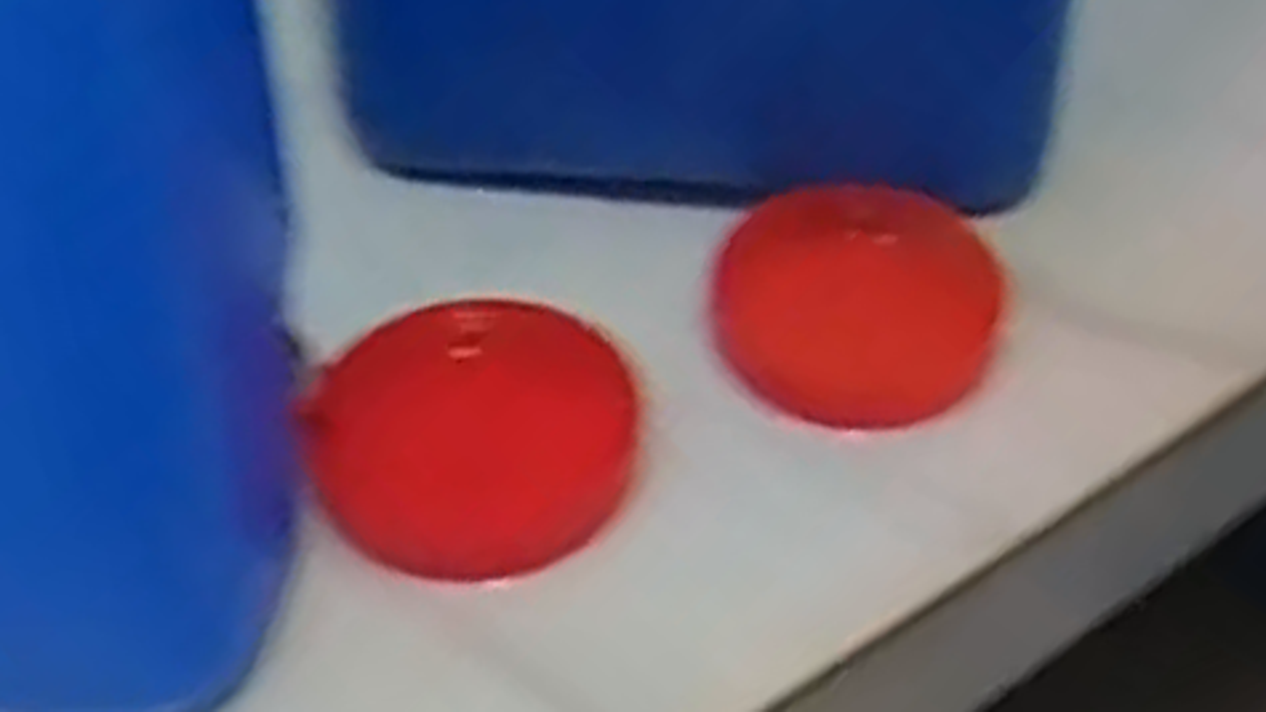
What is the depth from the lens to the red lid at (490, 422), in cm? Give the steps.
Edge pixels: (303, 440), (638, 440)
Physical size across the line of sight ~ 12.9 cm
Apparent size = 638 - 303 = 335 px
Focal length ~ 1860 px
Distance = focal length * physical size / apparent size = 1860 * 12.9 / 335 = 71.6 cm
